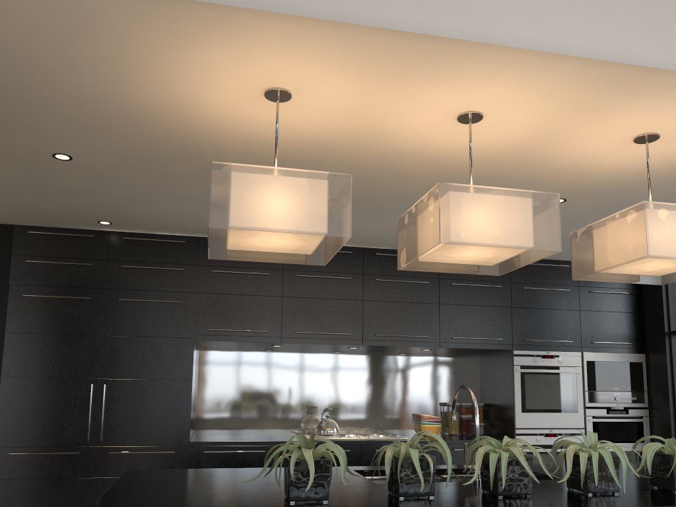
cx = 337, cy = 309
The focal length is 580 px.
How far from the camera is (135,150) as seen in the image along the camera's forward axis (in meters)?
3.17

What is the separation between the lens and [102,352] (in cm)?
464

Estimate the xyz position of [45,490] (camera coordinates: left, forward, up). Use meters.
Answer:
(2.22, 4.42, -1.38)

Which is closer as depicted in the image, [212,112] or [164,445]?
[212,112]

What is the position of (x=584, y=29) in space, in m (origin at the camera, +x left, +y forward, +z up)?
(-0.95, 2.26, 1.08)

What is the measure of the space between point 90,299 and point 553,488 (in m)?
3.75

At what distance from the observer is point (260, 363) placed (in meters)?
5.57

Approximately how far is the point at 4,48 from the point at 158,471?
189 cm

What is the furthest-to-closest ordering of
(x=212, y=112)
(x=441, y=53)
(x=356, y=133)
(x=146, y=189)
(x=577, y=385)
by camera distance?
(x=577, y=385) → (x=146, y=189) → (x=356, y=133) → (x=212, y=112) → (x=441, y=53)

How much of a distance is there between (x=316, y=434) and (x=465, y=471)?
276 cm

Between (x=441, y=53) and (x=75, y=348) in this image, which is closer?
(x=441, y=53)

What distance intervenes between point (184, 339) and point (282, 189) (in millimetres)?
2863

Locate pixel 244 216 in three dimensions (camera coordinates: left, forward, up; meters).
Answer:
(0.35, 2.17, 0.34)

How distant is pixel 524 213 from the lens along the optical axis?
242 cm

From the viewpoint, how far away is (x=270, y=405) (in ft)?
18.2

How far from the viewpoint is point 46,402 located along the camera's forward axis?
4.51m

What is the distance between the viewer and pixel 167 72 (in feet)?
7.82

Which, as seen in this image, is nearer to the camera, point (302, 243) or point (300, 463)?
point (300, 463)

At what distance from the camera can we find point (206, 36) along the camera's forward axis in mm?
2137

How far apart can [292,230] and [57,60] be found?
1166 mm

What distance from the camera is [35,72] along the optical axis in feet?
7.88

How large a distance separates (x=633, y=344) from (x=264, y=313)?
11.8 feet

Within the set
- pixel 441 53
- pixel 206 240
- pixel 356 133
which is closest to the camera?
pixel 441 53
